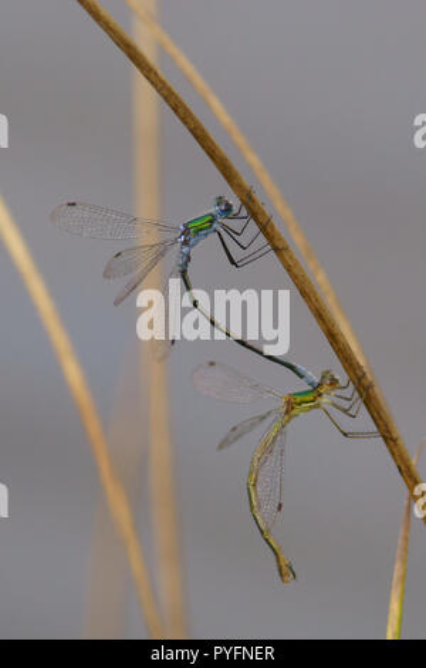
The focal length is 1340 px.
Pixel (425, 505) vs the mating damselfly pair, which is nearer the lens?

pixel (425, 505)

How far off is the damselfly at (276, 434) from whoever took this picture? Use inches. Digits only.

8.1

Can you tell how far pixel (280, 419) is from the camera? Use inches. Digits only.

8.1

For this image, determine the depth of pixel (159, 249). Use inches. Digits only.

8.7

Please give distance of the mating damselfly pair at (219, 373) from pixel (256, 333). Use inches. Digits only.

0.4

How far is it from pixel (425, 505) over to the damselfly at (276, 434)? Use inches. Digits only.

1.8

